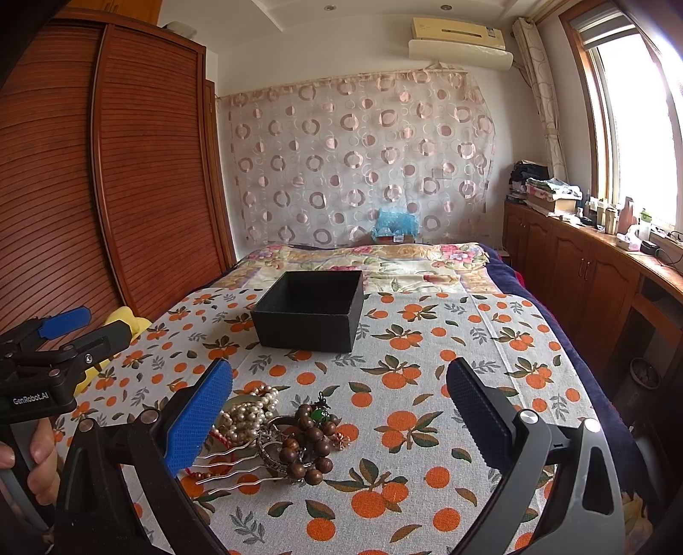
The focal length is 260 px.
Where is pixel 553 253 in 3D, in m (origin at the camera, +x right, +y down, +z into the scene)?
(1.331, -0.216, 1.228)

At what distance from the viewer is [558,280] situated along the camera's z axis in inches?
46.91

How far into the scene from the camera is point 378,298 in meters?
0.43

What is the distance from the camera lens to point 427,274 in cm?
118.7

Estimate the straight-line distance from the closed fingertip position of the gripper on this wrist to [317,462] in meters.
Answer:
0.10

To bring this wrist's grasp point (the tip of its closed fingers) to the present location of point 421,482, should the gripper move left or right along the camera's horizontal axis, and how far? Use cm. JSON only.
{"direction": "right", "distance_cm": 6.4}

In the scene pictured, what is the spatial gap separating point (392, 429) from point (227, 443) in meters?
0.15

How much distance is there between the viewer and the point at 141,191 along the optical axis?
2.582 feet

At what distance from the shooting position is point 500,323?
32.9 cm

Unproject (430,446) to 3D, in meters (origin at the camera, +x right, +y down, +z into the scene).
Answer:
(0.079, 0.138, 0.190)

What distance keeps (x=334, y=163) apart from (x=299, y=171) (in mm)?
298

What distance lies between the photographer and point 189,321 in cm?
42.1

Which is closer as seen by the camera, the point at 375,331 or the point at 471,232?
the point at 375,331

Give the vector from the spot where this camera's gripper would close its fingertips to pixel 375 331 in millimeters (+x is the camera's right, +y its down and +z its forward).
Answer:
(47, 23, 225)

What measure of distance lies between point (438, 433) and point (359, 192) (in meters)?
2.08

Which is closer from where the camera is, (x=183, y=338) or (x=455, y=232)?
(x=183, y=338)

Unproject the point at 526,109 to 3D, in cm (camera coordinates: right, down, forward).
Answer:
(161.4, -154.6, 143.7)

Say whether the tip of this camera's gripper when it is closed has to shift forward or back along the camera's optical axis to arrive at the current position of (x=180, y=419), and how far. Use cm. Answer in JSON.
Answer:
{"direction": "back", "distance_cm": 6.5}

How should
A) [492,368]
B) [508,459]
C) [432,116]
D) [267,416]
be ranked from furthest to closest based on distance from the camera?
[432,116] > [492,368] > [267,416] > [508,459]

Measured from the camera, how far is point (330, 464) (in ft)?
0.55

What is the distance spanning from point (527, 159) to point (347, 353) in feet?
7.85

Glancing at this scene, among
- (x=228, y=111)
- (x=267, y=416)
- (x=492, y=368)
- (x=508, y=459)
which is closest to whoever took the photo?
(x=508, y=459)

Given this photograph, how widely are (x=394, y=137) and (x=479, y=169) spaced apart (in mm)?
742

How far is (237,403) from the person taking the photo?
252 mm

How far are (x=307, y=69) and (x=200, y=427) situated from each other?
2493mm

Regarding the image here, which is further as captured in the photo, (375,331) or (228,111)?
(228,111)

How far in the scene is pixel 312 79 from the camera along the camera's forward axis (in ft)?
5.56
